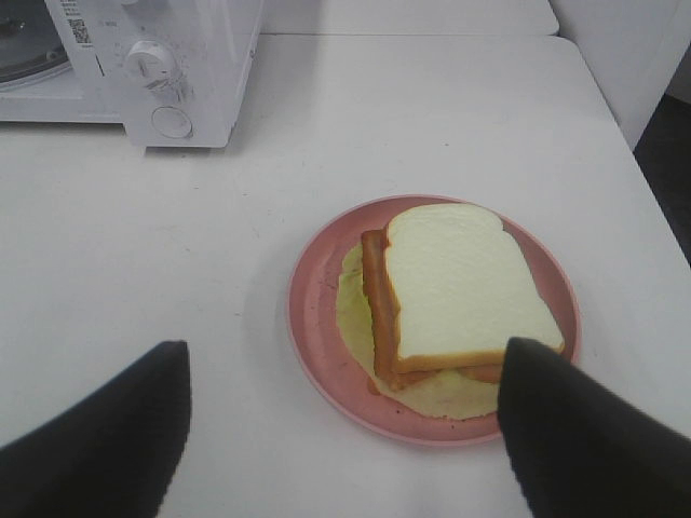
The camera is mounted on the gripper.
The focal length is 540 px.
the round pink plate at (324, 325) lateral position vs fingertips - Left: 0.4 in.
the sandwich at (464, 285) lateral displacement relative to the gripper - Right: 3.4 in.
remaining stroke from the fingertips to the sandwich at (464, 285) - 9.1 in.
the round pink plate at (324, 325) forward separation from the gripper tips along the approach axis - 9.6 in.
